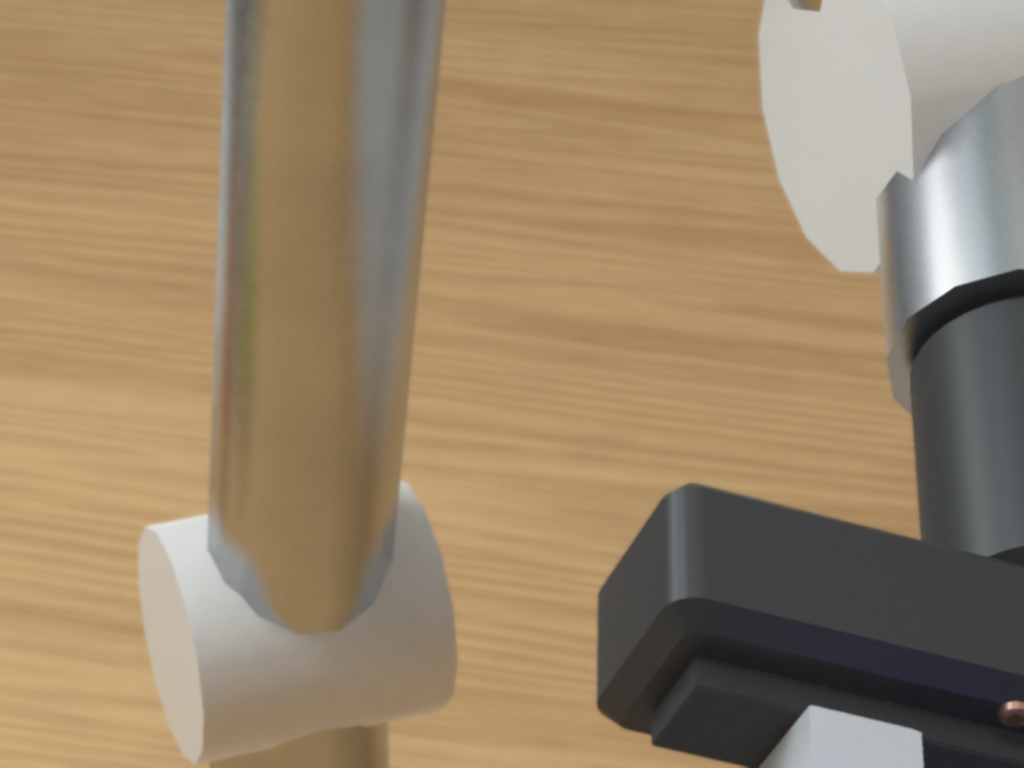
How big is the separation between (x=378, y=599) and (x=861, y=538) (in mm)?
347

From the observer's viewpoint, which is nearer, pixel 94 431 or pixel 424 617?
pixel 424 617

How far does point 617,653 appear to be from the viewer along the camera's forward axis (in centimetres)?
46.8

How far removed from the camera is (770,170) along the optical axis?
1305mm

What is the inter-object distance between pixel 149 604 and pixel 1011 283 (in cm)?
37.3

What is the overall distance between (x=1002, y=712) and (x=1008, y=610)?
0.66 inches

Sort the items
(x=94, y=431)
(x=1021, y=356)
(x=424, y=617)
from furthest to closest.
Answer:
1. (x=94, y=431)
2. (x=424, y=617)
3. (x=1021, y=356)

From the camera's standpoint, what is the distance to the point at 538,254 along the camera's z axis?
1240mm

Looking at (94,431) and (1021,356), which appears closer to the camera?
(1021,356)

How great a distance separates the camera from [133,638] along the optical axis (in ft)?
3.32

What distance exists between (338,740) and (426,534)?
0.06 m

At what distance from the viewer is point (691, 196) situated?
1.28 m

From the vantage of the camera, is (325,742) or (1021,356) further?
(325,742)

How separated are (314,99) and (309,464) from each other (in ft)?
0.37

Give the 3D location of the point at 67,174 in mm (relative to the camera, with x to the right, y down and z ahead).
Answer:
(-186, -88, 1296)

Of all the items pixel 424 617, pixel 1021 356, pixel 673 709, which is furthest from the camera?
pixel 424 617

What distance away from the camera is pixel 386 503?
780 millimetres

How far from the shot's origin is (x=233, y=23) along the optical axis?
26.72 inches

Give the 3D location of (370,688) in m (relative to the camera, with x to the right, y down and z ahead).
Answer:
(-0.037, 0.080, 0.808)

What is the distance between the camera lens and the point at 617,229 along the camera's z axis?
49.56 inches

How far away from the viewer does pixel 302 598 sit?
786mm

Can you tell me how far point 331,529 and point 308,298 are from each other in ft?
0.26

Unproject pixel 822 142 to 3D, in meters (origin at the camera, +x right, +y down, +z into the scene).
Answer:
(0.058, -0.045, 0.573)
